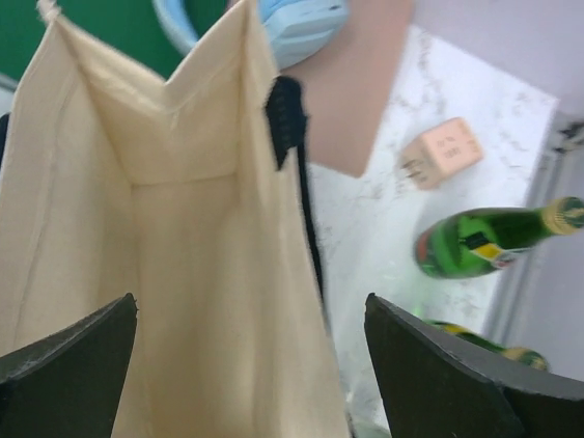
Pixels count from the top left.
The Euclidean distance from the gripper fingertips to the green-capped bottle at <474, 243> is 300 mm.
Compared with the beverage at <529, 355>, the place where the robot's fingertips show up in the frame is higher.
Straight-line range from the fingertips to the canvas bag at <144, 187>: 324 mm.
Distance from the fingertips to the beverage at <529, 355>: 228 mm.
